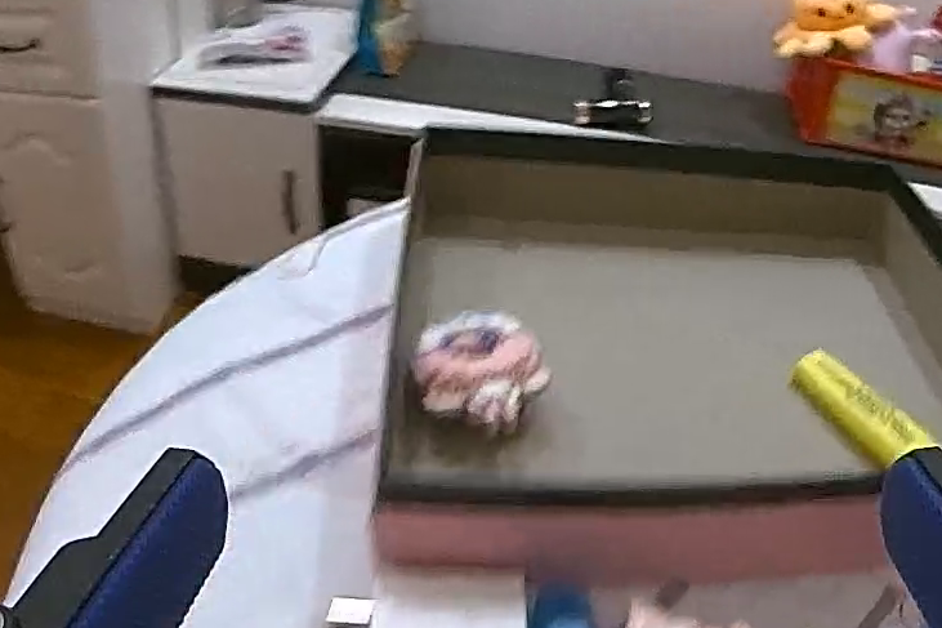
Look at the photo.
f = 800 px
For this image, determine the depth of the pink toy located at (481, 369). 0.308 m.
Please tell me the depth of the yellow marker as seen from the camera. 0.316 m.
